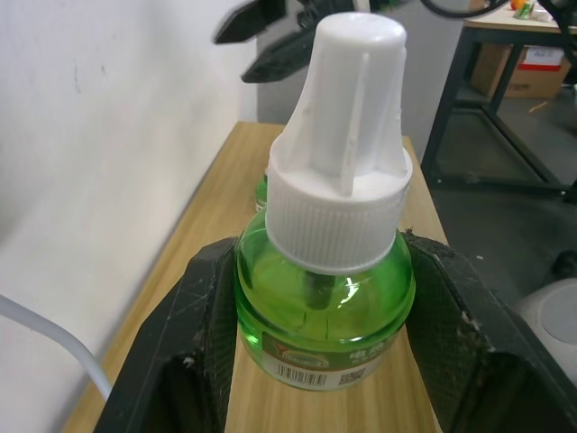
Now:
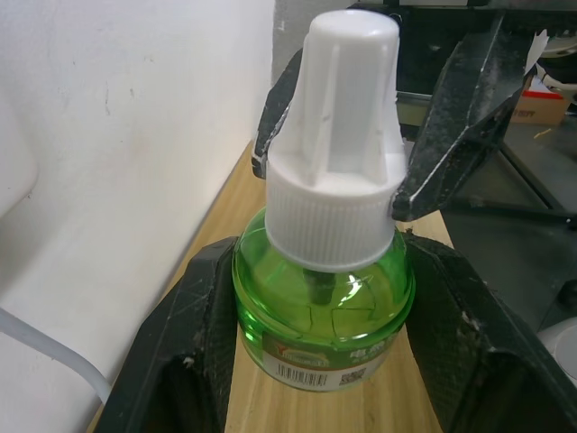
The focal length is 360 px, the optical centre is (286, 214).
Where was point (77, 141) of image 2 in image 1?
[47, 119]
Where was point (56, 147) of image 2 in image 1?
[24, 124]
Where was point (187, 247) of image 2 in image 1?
[175, 228]
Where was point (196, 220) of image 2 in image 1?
[182, 201]
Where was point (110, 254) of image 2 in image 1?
[91, 233]
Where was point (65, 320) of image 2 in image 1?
[47, 297]
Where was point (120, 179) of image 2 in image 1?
[96, 158]
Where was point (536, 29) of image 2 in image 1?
moved
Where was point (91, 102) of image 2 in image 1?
[59, 79]
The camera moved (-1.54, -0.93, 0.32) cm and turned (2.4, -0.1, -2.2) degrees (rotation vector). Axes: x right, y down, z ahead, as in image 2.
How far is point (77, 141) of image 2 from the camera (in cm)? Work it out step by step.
Same point in image 1: (47, 119)
Lens distortion: small
With the camera's turn undone = (47, 119) rotated by (-2.4, 0.1, 2.2) degrees = (54, 126)
Shift in x = 54 - 77 = -23 px
Pixels from centre = 54 - 286 = -232 px
Depth = (focal length * move right - pixels from centre * move ahead) / shift = (360 * (-1.54) - (-232) * 0.32) / (-23) = (-554.4 - (-74.24)) / (-23) = -480.16 / (-23) = 20.9 cm
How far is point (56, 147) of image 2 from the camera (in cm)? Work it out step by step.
Same point in image 1: (24, 124)
Lens distortion: small
With the camera's turn undone = (24, 124) rotated by (-2.4, 0.1, 2.2) degrees = (31, 130)
Shift in x = 31 - 56 = -25 px
Pixels from centre = 31 - 286 = -255 px
Depth = (focal length * move right - pixels from centre * move ahead) / shift = (360 * (-1.54) - (-255) * 0.32) / (-25) = (-554.4 - (-81.6)) / (-25) = -472.8 / (-25) = 18.9 cm
